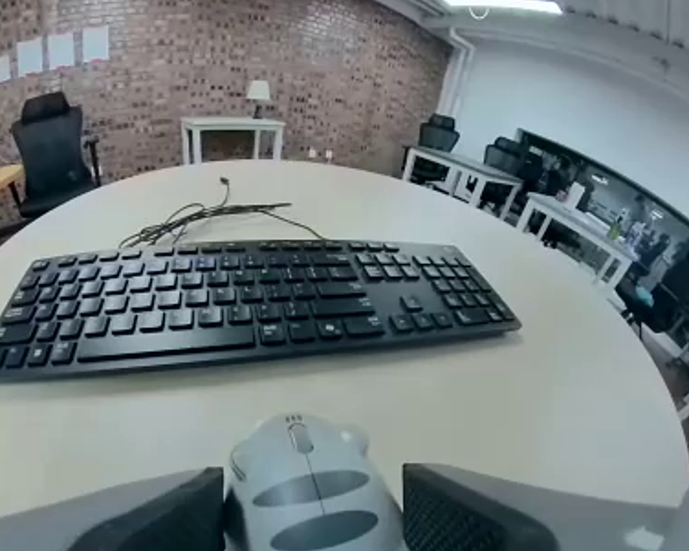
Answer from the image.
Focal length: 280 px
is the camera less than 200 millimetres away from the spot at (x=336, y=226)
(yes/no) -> No
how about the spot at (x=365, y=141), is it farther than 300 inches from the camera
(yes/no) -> No
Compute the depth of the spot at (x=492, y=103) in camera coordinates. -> 357.7 centimetres
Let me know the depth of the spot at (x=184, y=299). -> 16.6 centimetres
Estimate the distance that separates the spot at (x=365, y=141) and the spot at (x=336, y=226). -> 382.7 centimetres
